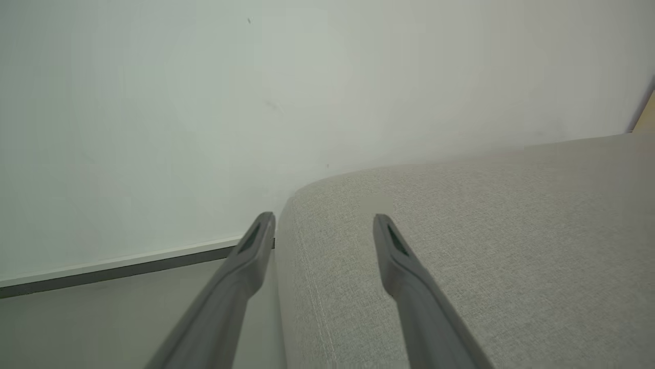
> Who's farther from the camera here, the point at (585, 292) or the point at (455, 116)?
The point at (455, 116).
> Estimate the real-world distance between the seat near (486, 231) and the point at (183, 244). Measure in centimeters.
About 73.1 centimeters.
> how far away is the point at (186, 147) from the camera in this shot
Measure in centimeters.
About 57.6 centimeters.
